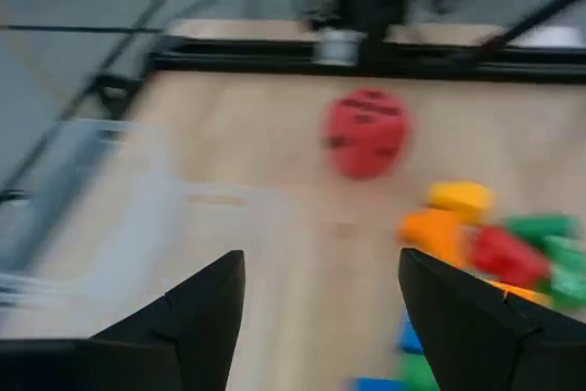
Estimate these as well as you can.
width (the red die @ (367, 125)) ... 0.094 meters
d(the orange block @ (430, 227), the red die @ (367, 125)) ... 0.124 meters
